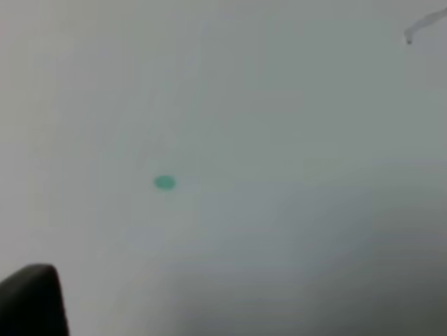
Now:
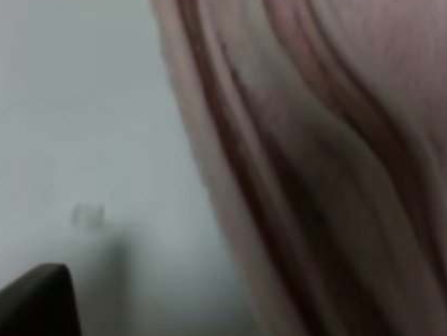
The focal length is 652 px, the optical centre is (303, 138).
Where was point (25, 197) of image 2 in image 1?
out of view
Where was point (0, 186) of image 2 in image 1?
out of view
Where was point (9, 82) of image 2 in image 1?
out of view
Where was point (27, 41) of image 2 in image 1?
out of view
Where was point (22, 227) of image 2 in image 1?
out of view
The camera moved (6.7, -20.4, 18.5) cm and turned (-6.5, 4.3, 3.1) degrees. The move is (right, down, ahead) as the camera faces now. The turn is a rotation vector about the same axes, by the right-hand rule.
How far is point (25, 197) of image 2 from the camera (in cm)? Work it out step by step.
Match in image 1: out of view, so can't triangulate
Depth by eye ≈ 13.8 cm
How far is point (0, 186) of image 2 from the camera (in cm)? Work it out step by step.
Match in image 1: out of view, so can't triangulate
Depth by eye ≈ 13.6 cm
